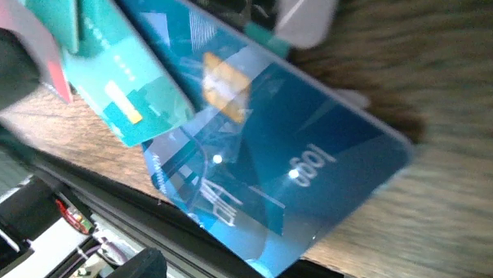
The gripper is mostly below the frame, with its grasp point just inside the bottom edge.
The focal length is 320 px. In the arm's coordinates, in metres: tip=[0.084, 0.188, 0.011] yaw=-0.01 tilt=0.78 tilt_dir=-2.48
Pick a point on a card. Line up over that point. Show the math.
Card: at (277, 159)
Spot straight below the gripper: (261, 258)
Error right in the image ≈ 0.002 m
Error up in the image ≈ 0.052 m
Image right, in the arm's axes = (cos(yaw), sin(yaw)) = (cos(-0.01), sin(-0.01)) = (1.000, -0.010)
Image up, in the arm's axes = (-sin(yaw), cos(yaw)) = (0.010, 1.000)
Move = error right × image right + error up × image up = 0.002 × (1.000, -0.010) + 0.052 × (0.010, 1.000) = (0.003, 0.052) m
Goal = tip + move = (0.084, 0.188) + (0.003, 0.052) = (0.087, 0.240) m
Distance to move = √(0.003² + 0.052²) = 0.052 m
Already lined up (within 0.02 m)? 0.052 ≥ 0.02, so no
